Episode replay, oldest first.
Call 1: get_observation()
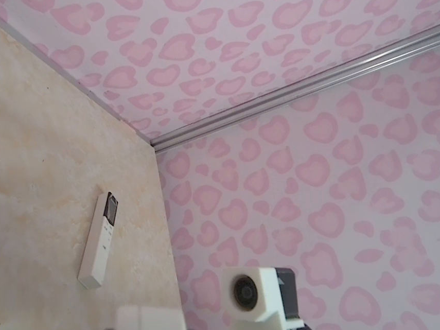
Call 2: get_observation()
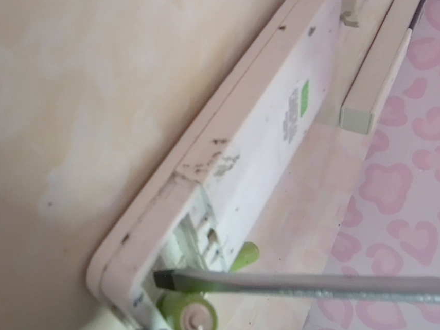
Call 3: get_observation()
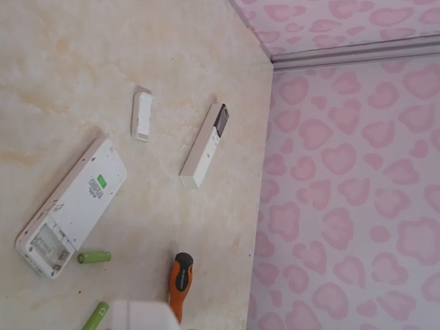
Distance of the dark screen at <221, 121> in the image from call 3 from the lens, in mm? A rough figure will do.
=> around 588 mm
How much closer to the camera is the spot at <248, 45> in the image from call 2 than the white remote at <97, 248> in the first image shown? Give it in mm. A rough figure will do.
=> 351 mm
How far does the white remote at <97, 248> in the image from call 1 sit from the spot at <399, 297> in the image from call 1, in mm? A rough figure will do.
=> around 614 mm
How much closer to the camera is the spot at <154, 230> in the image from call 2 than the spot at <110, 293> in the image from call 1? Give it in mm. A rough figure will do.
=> 437 mm
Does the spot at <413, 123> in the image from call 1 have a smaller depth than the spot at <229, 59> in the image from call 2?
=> no
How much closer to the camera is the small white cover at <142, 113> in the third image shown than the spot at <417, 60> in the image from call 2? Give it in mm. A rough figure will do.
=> 292 mm
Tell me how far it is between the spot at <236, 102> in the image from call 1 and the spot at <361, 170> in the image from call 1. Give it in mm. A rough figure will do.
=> around 315 mm
